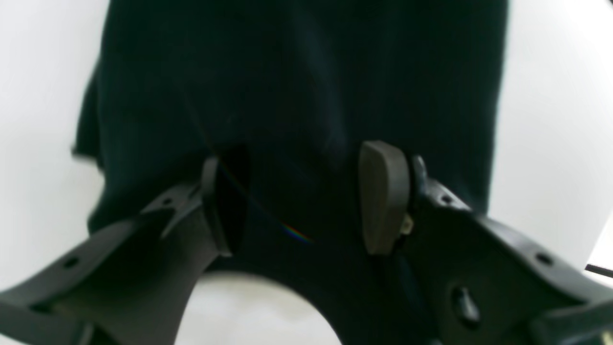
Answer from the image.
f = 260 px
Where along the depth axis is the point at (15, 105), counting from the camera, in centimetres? Estimated at 13.1 cm.
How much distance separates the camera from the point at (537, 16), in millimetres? Maybe 159 mm.
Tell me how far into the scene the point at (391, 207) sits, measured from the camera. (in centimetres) About 8.2 cm.
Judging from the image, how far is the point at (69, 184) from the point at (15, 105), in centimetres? 4.8 cm or so.
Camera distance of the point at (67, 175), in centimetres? Estimated at 13.5 cm.
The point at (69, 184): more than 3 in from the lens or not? yep
